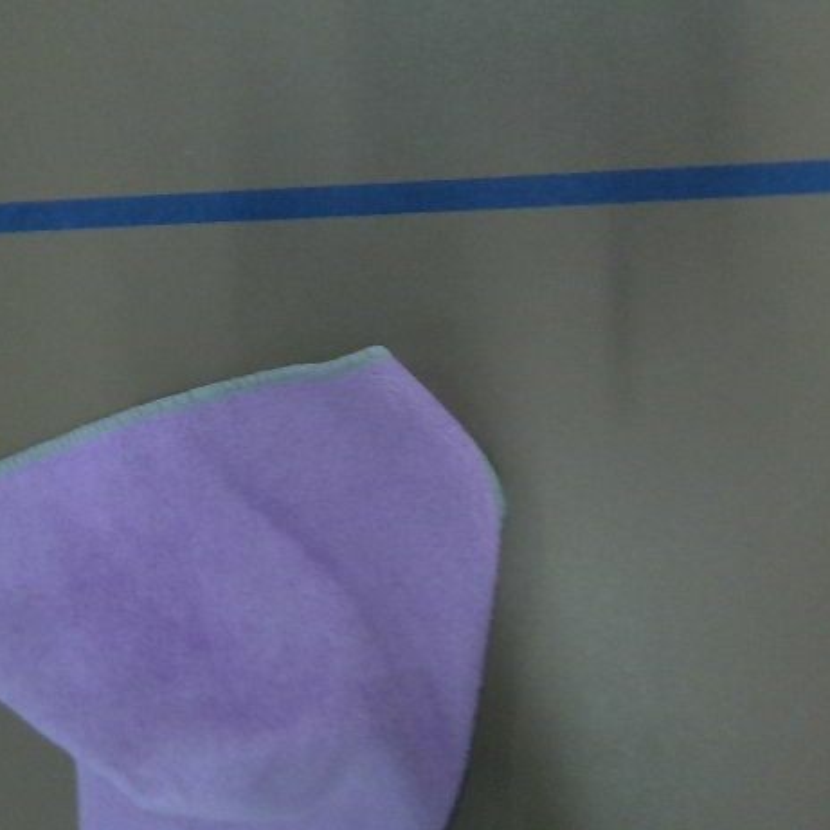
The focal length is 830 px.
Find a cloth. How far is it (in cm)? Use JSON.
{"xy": [225, 586], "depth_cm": 28.1}
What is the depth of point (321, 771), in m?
0.270
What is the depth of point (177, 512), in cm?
28.6
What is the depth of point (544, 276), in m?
0.270
